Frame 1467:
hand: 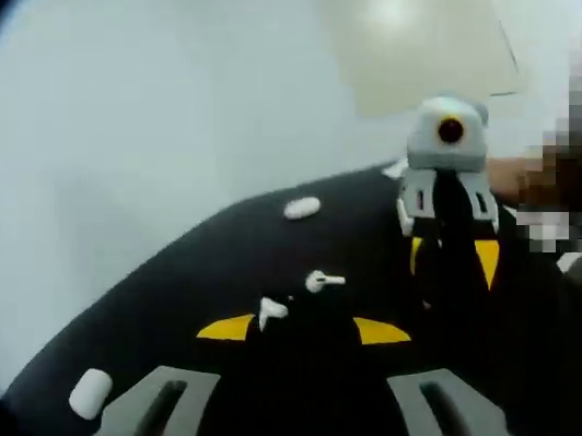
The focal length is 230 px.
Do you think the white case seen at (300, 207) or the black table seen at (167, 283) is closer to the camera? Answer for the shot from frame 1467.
black table
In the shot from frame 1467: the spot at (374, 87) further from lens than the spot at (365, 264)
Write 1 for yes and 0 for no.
1
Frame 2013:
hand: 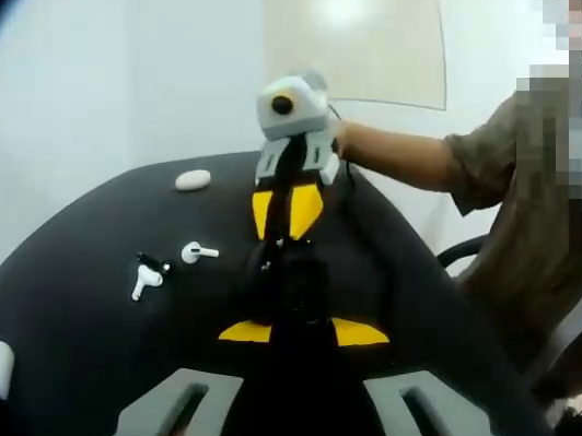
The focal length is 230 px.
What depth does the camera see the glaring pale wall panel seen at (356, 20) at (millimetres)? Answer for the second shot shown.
476
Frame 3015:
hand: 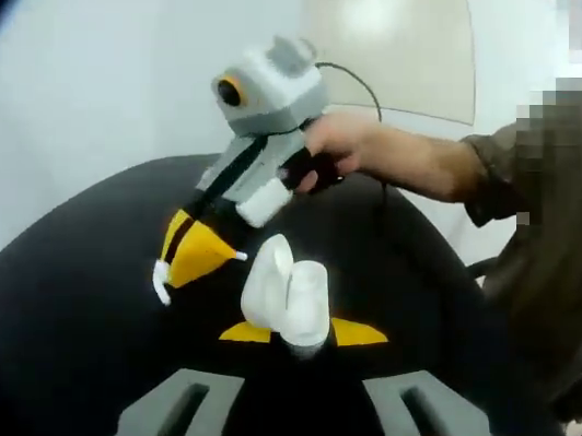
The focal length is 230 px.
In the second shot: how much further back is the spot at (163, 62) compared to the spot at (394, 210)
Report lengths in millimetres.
252
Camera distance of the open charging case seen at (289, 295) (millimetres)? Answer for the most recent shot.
99
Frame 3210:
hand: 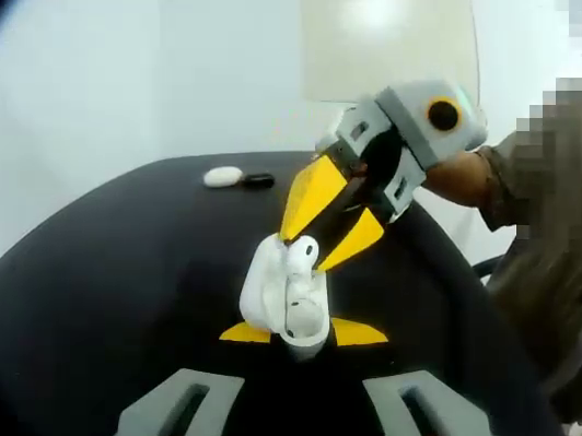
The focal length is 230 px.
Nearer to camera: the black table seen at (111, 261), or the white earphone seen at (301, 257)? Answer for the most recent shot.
white earphone
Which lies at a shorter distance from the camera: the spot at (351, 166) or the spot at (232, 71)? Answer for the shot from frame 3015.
spot at (232, 71)
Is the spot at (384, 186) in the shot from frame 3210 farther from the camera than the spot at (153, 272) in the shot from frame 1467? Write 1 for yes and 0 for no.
0
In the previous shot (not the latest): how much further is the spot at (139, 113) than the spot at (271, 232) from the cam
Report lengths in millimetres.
362
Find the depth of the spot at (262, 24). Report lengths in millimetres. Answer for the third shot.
490
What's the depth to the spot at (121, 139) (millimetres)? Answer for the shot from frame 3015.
530
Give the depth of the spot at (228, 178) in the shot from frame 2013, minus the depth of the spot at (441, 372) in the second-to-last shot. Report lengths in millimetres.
325
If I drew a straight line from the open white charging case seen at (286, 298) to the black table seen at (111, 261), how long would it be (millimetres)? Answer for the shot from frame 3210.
189
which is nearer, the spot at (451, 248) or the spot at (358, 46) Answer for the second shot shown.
spot at (451, 248)
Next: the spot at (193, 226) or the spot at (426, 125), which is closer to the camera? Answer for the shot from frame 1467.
spot at (426, 125)
